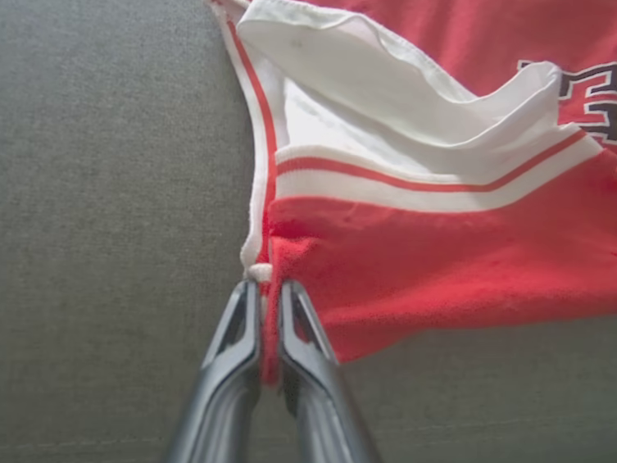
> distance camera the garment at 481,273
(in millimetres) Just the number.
152
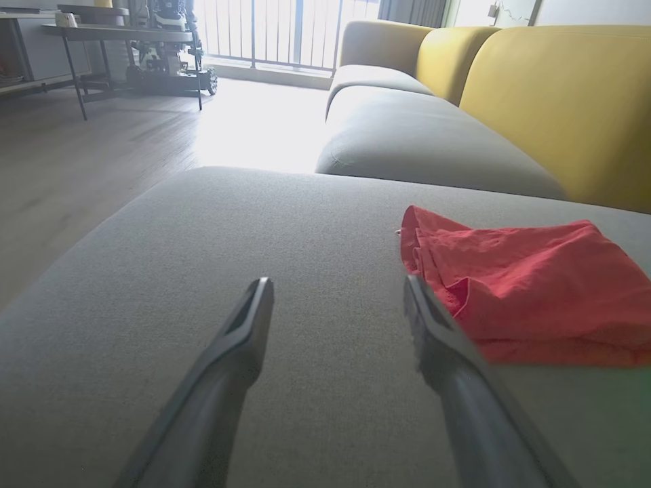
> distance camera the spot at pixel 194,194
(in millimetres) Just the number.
437
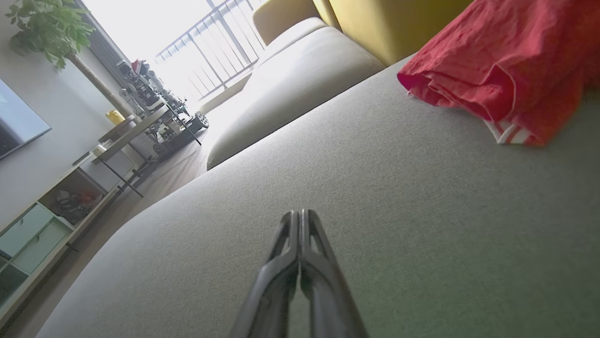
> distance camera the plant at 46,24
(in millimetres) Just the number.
2693
